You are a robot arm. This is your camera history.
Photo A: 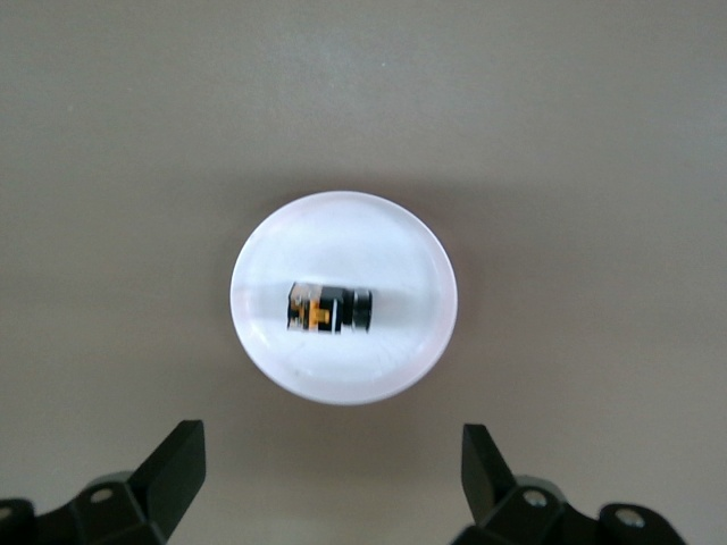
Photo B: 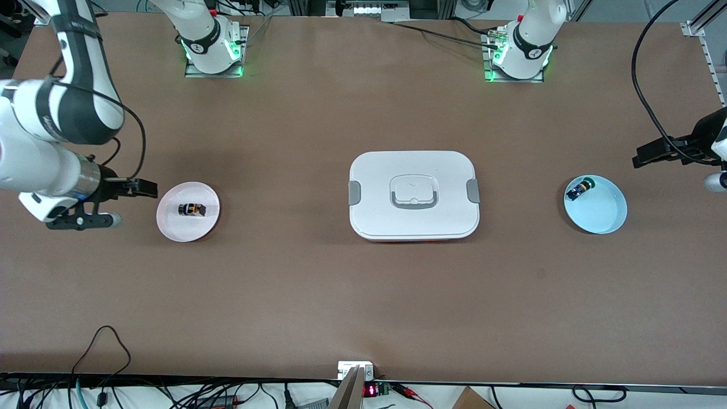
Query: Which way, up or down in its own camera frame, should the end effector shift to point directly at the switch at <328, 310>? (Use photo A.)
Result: up
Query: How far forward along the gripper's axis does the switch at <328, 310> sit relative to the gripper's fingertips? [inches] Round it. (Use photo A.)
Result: 7 inches
